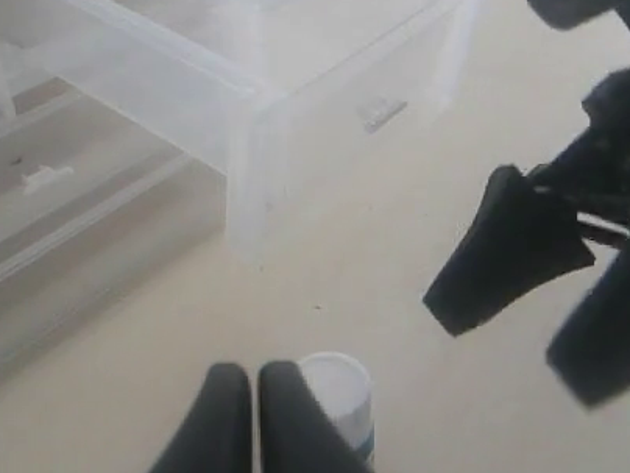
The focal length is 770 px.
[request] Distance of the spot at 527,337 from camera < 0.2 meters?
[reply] no
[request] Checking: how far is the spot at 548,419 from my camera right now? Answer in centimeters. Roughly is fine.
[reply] 38 centimeters
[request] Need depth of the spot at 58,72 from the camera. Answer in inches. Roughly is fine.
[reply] 15 inches
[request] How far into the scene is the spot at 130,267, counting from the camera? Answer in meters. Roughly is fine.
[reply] 0.48 meters
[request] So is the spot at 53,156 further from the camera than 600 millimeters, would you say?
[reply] no
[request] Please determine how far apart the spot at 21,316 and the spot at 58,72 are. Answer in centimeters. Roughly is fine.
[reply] 14 centimeters
